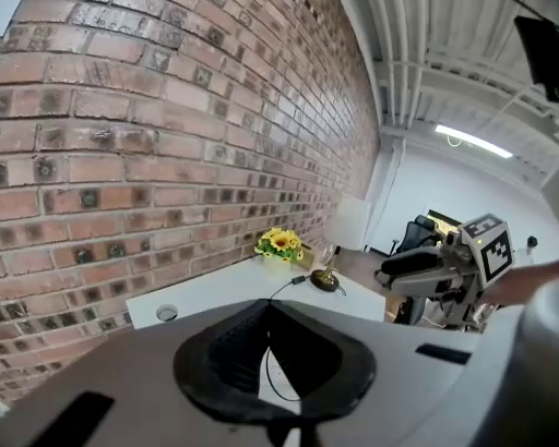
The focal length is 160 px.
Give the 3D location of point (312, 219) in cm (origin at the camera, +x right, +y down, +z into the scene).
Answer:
(25.1, -2.9, 122.6)

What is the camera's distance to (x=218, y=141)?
0.41 m

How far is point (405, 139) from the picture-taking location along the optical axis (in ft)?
7.92

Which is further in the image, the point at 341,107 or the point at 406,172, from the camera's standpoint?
the point at 406,172

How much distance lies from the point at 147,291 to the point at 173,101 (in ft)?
1.68

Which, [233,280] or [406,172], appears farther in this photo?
[406,172]

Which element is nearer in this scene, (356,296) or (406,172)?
(356,296)

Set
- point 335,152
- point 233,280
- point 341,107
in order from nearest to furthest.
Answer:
point 233,280 → point 341,107 → point 335,152

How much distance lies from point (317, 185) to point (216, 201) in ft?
2.48

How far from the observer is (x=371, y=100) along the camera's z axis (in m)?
1.59

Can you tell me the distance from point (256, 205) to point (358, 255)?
125.62 inches

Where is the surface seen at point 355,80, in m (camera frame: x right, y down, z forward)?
(0.626, -1.135, 1.004)

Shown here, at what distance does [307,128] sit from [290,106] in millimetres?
172

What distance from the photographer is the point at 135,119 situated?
8.85 inches

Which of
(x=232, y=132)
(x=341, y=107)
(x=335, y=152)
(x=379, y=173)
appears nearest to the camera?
(x=232, y=132)

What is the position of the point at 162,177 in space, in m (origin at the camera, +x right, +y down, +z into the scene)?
(-0.272, -0.109, 0.321)

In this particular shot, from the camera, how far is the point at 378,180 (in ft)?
10.76

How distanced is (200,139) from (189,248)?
0.32m

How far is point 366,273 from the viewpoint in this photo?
8.505 ft

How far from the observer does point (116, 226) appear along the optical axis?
266mm

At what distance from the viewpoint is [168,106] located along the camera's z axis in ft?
0.87

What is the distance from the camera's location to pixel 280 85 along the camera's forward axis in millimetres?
487

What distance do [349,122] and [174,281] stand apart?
5.089ft
